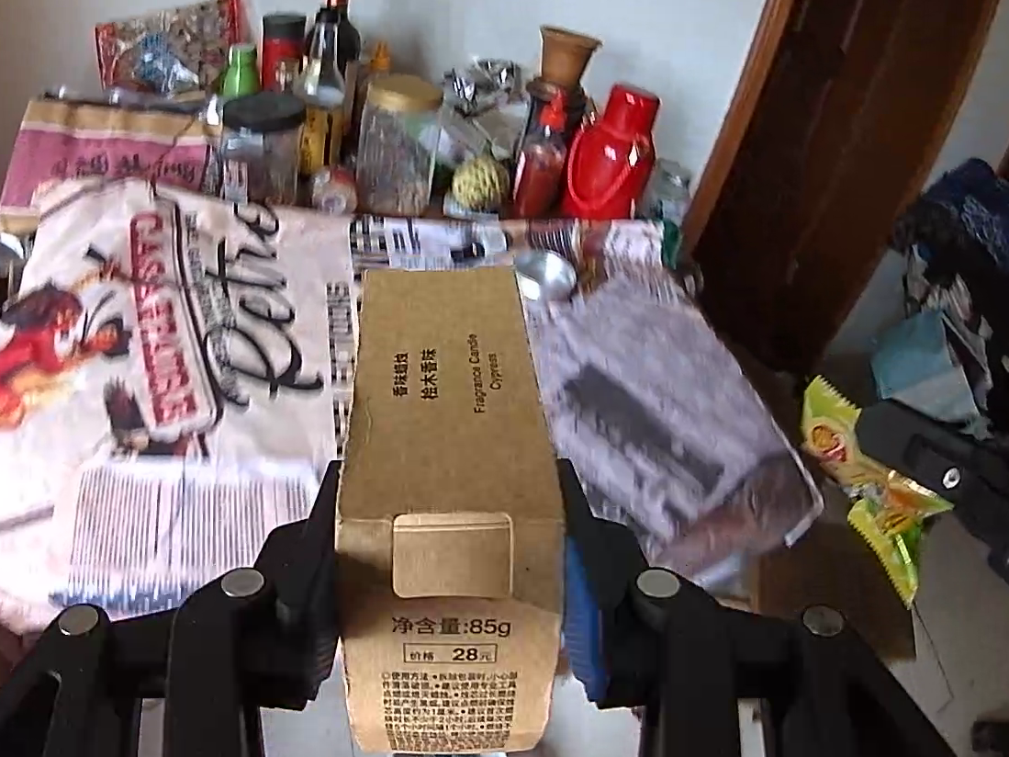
### How wide should I open the fingers to get around the brown cardboard box @ (448, 545)? Round it. Don't use digits.
Four centimetres

